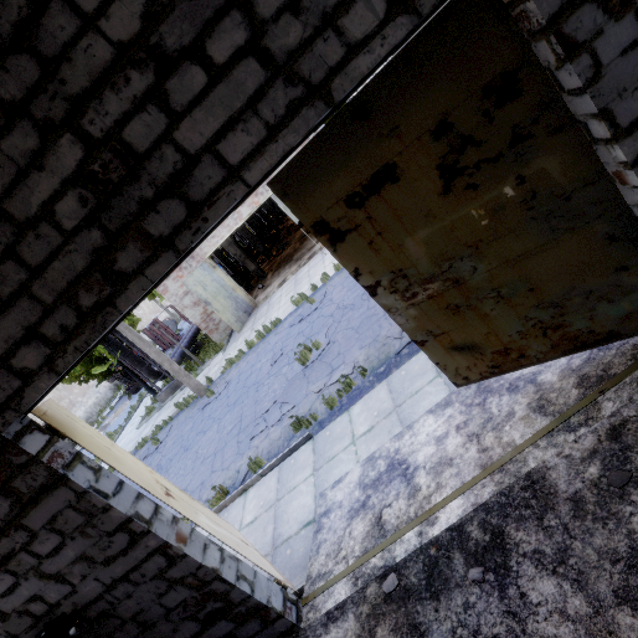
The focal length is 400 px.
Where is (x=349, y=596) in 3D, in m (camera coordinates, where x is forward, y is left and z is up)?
(4.76, -0.36, -3.15)

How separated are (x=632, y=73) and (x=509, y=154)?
982 millimetres

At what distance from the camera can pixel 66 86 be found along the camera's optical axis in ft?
8.83

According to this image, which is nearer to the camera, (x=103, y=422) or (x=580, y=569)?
(x=580, y=569)

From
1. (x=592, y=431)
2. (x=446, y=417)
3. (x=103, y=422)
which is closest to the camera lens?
(x=592, y=431)

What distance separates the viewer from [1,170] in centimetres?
289

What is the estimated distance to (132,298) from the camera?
330 cm

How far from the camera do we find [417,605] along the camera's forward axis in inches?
162

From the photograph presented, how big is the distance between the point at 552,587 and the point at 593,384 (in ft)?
6.79

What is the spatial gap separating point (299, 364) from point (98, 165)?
9.51 m

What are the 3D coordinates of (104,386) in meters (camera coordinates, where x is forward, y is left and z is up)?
(44.70, 23.15, -7.16)

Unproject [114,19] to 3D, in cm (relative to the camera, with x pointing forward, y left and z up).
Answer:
(254, 134, 198)

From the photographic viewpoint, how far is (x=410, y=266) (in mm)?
4635

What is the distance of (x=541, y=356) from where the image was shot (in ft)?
15.9

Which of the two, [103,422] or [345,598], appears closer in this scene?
[345,598]

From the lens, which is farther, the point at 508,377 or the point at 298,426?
the point at 298,426

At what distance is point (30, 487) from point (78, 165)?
3086 mm

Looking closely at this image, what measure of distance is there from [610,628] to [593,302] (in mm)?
2817

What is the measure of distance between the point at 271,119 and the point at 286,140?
6.9 inches

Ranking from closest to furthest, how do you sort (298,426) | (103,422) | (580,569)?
1. (580,569)
2. (298,426)
3. (103,422)

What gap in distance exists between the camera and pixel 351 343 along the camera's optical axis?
34.3ft

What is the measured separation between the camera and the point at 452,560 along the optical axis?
4129 mm

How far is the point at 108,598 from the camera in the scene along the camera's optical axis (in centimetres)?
463
